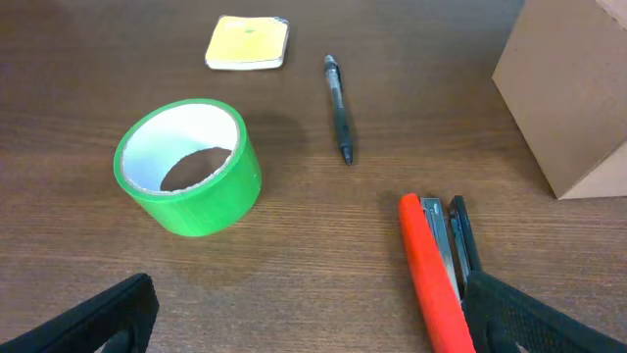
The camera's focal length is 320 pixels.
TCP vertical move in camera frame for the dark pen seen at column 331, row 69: up
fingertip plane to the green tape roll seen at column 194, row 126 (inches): 7
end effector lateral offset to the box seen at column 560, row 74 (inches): 6 right
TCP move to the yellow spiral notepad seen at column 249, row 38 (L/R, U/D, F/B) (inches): 3 left, 2 up, 12 forward
